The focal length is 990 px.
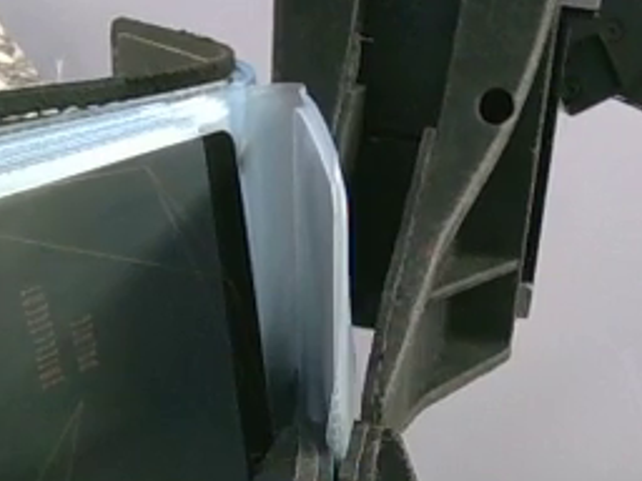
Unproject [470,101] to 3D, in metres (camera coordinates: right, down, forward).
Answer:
(0.032, -0.030, 0.214)

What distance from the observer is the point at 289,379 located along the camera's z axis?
0.17m

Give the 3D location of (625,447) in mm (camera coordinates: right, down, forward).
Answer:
(213, 144, 664)

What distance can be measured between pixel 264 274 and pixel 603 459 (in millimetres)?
561

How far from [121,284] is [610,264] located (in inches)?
20.53

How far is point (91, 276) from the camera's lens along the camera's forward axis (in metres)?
0.15

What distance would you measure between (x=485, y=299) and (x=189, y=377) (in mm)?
101

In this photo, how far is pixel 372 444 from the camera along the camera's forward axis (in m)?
0.13

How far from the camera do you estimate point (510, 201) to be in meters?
0.23

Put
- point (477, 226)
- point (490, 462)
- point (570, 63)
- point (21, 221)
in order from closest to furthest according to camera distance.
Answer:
point (21, 221)
point (477, 226)
point (570, 63)
point (490, 462)

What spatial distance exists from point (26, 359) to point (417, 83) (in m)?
0.12

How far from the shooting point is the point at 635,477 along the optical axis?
2.198 feet

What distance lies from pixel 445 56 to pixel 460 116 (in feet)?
0.06

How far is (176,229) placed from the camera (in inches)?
6.23

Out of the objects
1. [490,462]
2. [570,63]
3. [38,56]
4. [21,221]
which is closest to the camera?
[21,221]

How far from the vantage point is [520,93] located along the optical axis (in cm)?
21.4

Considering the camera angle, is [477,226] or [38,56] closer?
[477,226]

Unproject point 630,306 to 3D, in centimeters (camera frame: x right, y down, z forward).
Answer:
(20.4, 4.4, 63.2)

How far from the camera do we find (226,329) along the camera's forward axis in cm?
16.8

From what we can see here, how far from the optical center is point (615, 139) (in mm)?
600

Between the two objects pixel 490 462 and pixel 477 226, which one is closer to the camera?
pixel 477 226
